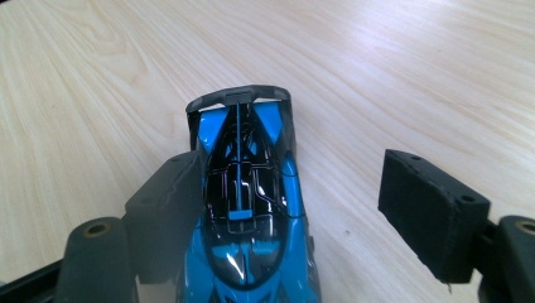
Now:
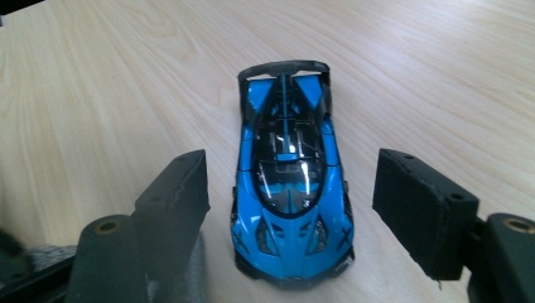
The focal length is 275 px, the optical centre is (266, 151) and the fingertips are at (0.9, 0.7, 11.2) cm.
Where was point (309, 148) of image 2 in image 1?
[266, 200]
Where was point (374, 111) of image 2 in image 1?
[344, 137]
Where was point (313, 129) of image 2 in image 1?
[272, 173]
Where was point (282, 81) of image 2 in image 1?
[236, 113]
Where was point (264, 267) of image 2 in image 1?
out of view
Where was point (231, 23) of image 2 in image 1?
[187, 36]
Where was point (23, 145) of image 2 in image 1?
out of view
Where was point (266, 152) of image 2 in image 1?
[218, 205]
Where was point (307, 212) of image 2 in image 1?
[266, 281]
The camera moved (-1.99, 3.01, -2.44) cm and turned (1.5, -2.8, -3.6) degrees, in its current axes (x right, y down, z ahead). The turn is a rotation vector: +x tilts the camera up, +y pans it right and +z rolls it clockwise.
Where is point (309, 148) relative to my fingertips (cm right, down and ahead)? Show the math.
In image 1: (266, 200)
Lens distortion: small
Corrected for the turn = (266, 200) rotated by (-1.5, 2.8, 3.6) degrees = (276, 208)
Shift in y = 208 − 148 = 60 px
Pixels from centre = 208 − 151 = 57 px
Depth = (focal length × move down − pixels from centre × move ahead) ÷ shift = (275 × 3.01 − 57 × (-2.44)) ÷ 60 = (827.75 − (-139.08)) ÷ 60 = 966.83 ÷ 60 = 16.1 cm
Right of the camera = (x − centre x) × depth ÷ focal length = (309 − 266) × 16.1 ÷ 275 = 2.5 cm
Down from the camera = (y − centre y) × depth ÷ focal length = (148 − 151) × 16.1 ÷ 275 = -0.2 cm
From the fingertips = (right, down, depth) − fingertips = (2.5, -0.2, 16.1) − (0.9, 0.7, 11.2) = (1.6, -0.9, 4.9) cm
Is that point where the fingertips would close? no
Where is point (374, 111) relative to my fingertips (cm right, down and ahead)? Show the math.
In image 1: (344, 137)
Lens distortion: small
Corrected for the turn = (344, 137) rotated by (-1.5, 2.8, 3.6) degrees = (359, 149)
Shift in y = 149 − 111 = 38 px
Pixels from centre = 149 − 151 = -2 px
Depth = (focal length × move down − pixels from centre × move ahead) ÷ shift = (275 × 3.01 − (-2) × (-2.44)) ÷ 38 = (827.75 − 4.88) ÷ 38 = 822.87 ÷ 38 = 21.7 cm
Right of the camera = (x − centre x) × depth ÷ focal length = (374 − 266) × 21.7 ÷ 275 = 8.5 cm
Down from the camera = (y − centre y) × depth ÷ focal length = (111 − 151) × 21.7 ÷ 275 = -3.2 cm
From the fingertips = (right, down, depth) − fingertips = (8.5, -3.2, 21.7) − (0.9, 0.7, 11.2) = (7.6, -3.9, 10.5) cm
Is that point where the fingertips would close? no
